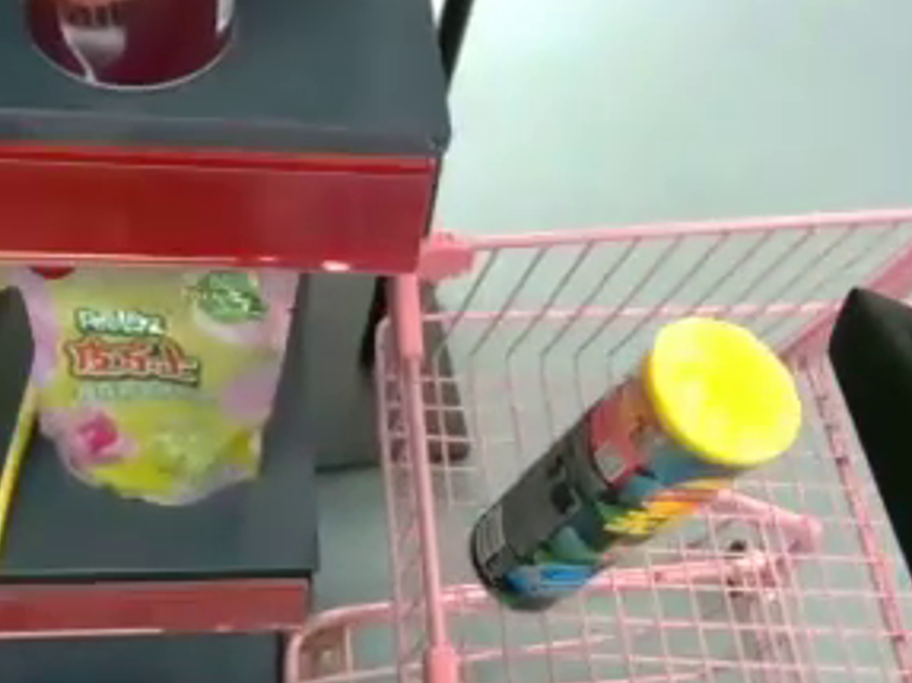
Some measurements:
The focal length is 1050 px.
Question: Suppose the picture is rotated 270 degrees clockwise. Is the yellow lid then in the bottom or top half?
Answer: Top.

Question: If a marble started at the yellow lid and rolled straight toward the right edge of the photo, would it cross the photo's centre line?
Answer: No.

